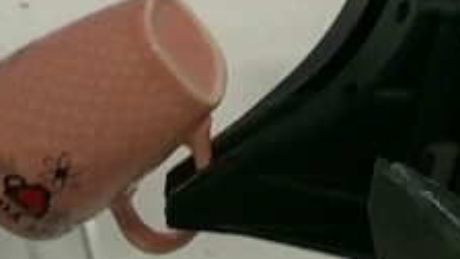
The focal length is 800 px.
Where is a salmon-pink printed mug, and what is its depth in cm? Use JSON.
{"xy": [56, 136], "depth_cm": 26.7}
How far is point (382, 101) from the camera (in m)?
0.262
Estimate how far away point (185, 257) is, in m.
0.555
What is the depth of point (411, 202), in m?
0.121
